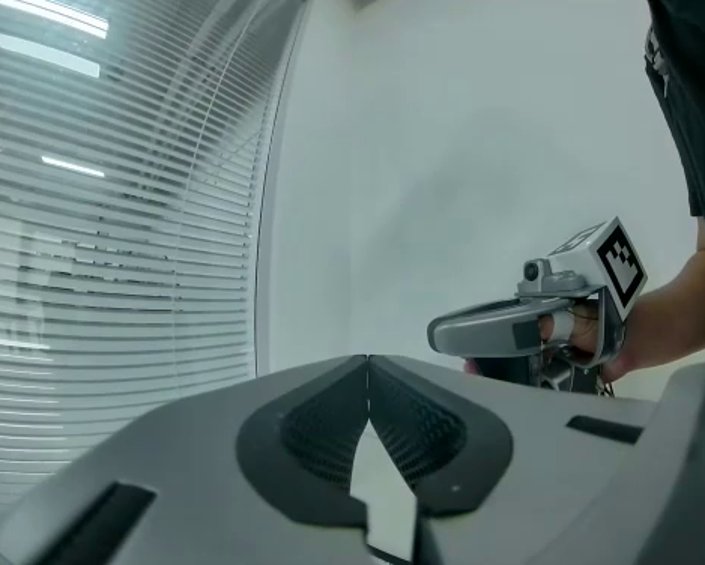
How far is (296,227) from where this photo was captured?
569mm

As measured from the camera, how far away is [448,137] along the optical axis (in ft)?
1.71

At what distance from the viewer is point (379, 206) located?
66.9 centimetres

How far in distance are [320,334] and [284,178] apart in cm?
42.9

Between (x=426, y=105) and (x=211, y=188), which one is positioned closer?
(x=211, y=188)

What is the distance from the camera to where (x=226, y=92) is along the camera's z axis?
395 millimetres

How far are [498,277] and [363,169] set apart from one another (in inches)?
21.70

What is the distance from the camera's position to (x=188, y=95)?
33.3cm

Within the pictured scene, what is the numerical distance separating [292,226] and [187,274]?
0.27 meters

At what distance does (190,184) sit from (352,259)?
1.626ft

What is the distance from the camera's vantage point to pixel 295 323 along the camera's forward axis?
566 mm

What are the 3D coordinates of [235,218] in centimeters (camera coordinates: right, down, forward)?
(-26.2, -13.4, 46.3)

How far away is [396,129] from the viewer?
2.069 ft

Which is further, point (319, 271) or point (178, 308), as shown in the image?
point (319, 271)

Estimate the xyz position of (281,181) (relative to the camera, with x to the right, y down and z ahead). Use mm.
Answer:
(-183, -250, 525)

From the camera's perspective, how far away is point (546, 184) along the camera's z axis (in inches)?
14.76

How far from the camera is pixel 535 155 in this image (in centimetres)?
38.1

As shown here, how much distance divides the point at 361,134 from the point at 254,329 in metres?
0.73

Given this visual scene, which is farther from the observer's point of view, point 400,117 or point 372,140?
point 372,140

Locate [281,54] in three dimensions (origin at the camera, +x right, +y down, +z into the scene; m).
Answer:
(-0.245, -0.694, 0.484)

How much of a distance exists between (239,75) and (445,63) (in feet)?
2.12
